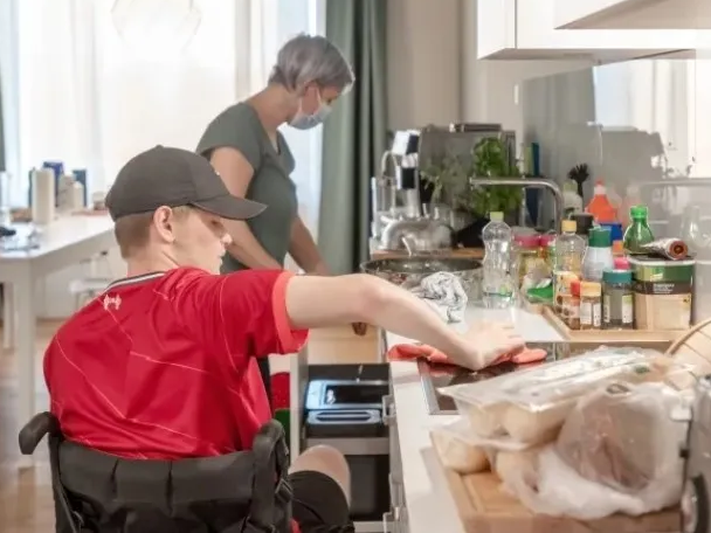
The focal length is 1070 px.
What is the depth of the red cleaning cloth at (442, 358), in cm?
190.8
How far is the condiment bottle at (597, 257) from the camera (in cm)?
219.5
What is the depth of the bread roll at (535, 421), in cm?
112.4
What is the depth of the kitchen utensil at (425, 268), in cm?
274.6
